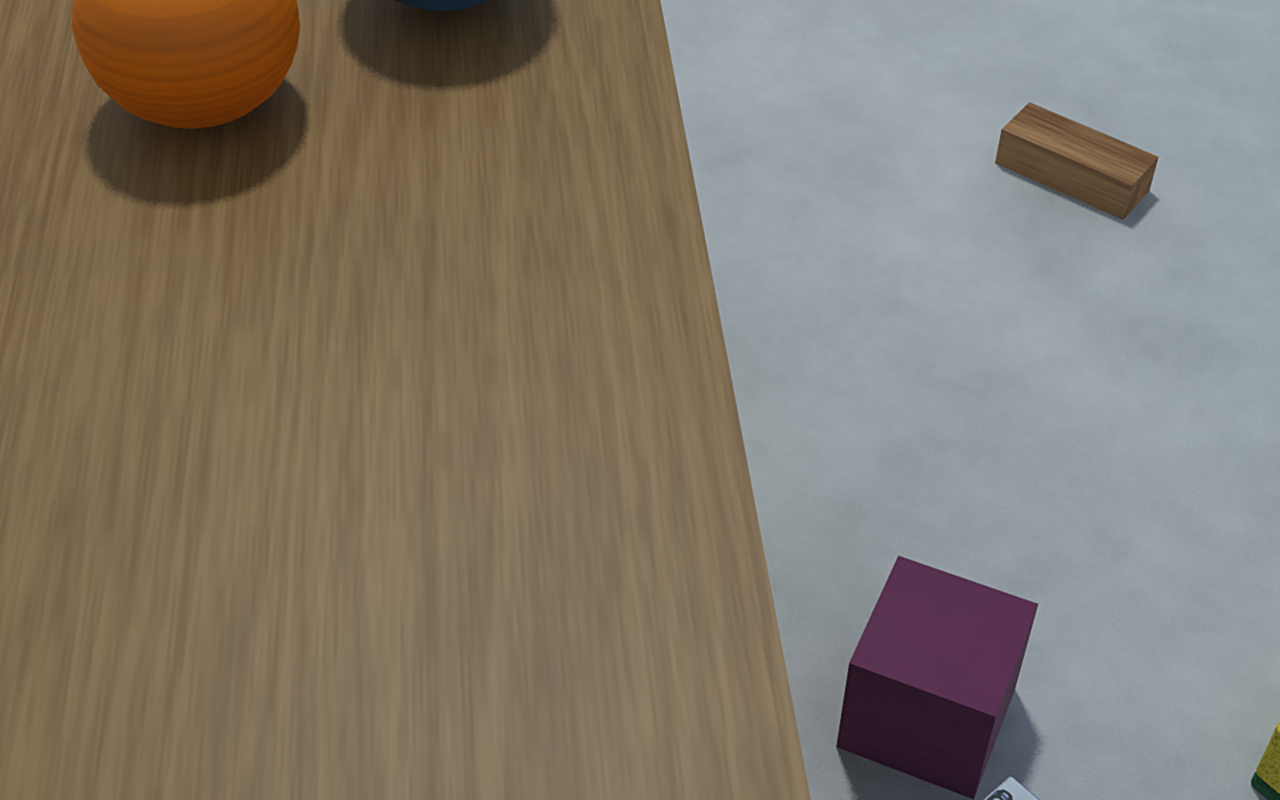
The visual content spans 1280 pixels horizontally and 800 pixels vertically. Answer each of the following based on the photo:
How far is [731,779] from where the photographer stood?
358mm

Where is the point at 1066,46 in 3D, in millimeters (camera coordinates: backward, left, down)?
(-889, -214, -177)

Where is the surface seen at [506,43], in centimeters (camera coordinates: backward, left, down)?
(-53.5, 4.0, -10.8)

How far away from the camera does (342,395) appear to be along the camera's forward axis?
0.43 metres

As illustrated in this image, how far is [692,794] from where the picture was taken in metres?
0.36

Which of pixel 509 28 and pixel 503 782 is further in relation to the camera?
pixel 509 28

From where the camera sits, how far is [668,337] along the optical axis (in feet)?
1.47

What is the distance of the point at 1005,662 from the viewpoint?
1.866 ft

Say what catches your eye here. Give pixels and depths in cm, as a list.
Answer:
- block (1076, 160): 79.4 cm

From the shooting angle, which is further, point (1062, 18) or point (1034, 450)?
point (1062, 18)

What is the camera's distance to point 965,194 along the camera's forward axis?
808mm

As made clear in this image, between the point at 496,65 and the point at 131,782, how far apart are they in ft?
0.83

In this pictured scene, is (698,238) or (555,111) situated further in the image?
(555,111)

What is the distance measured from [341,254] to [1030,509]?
0.32 m

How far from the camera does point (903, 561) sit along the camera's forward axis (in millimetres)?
597

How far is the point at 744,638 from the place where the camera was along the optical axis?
0.38 metres

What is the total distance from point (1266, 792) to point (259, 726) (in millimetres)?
367

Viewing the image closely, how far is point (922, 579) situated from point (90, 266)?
286 mm
